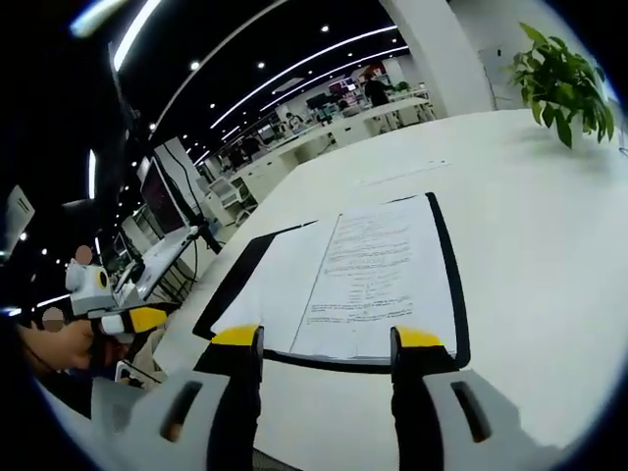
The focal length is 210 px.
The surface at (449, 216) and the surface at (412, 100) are 262.7 centimeters apart.
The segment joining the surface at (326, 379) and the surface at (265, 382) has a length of 8.3 centimeters.
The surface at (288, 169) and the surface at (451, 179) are 255.4 centimeters apart.
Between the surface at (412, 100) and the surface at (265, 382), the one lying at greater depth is the surface at (412, 100).
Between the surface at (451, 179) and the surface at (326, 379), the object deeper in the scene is the surface at (451, 179).
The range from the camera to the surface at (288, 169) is 266.2 centimeters.
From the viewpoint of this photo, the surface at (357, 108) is 344.7 centimeters away.
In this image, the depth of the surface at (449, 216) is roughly 28.6 centimeters.
